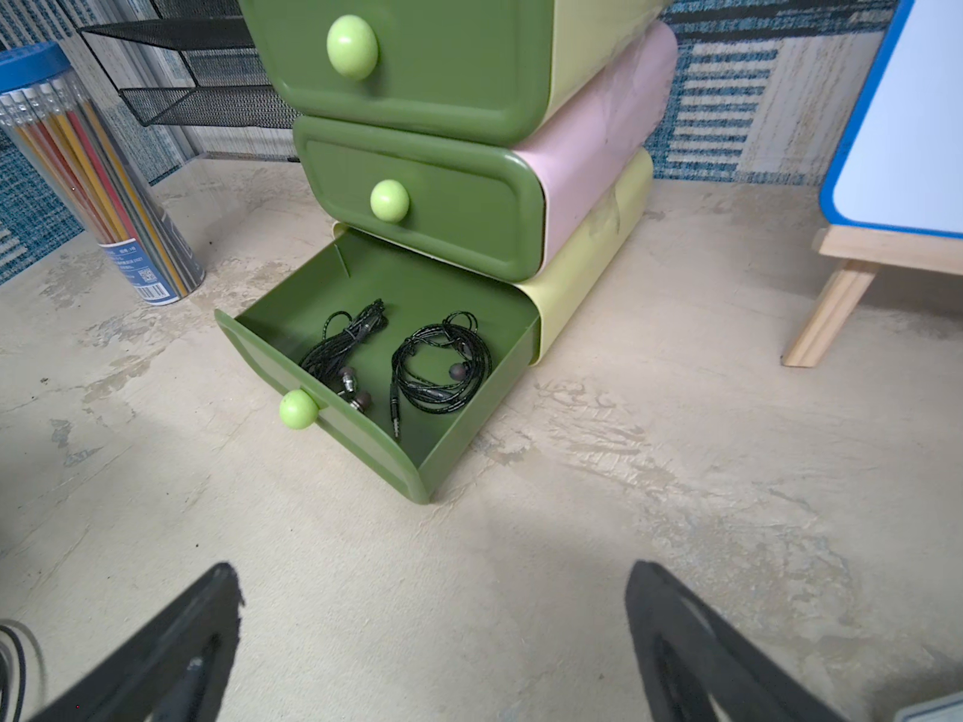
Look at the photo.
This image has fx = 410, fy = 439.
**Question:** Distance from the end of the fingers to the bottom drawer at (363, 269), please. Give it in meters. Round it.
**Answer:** Approximately 0.33 meters.

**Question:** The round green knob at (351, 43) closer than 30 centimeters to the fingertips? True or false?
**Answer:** True.

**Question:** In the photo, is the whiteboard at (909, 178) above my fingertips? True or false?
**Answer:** True.

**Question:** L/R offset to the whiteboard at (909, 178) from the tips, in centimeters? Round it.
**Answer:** 24 centimeters right.

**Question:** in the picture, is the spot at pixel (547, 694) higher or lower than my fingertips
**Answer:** Lower.

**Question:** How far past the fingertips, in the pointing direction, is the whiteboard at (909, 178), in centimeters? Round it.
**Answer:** Approximately 16 centimeters.

